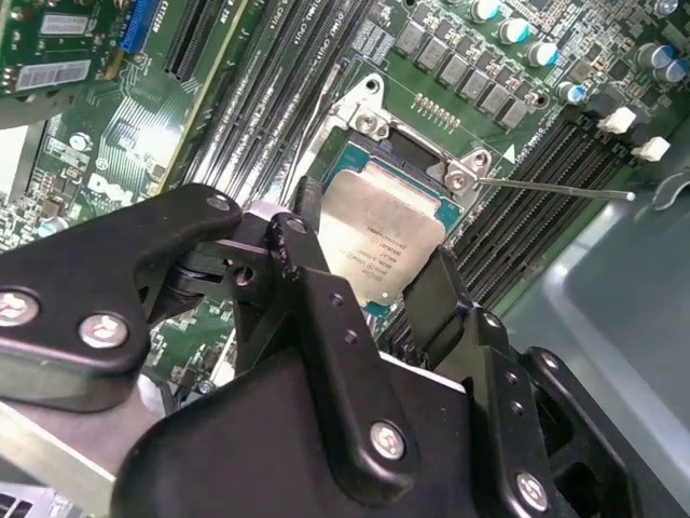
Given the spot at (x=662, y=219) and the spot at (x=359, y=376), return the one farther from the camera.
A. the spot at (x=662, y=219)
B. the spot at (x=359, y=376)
A.
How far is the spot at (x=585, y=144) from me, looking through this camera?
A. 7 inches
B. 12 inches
A.
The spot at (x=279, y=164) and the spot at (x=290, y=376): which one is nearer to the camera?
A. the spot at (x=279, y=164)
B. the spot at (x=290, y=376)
B.
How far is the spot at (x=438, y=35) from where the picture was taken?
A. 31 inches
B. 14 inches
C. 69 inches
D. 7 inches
D.
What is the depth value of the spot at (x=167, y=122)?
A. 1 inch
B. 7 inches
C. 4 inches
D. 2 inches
B.
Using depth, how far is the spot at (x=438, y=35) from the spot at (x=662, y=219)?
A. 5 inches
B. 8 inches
A.
